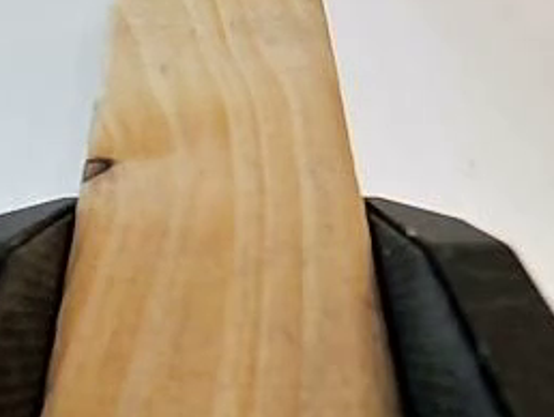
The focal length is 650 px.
Is it more than 200mm from the camera to the slotted leg at pixel (205,37)?
=> no
Where along the depth axis is the surface at (321,130), counting from the camera?
=> 99mm
Is the surface at (482,74) located more distant from the camera compared to the surface at (224,398)?
=> yes
Tell me the distance between the camera and the surface at (185,198).
=> 90mm
Distance between the surface at (482,74) and the slotted leg at pixel (205,37) please
=> 110mm
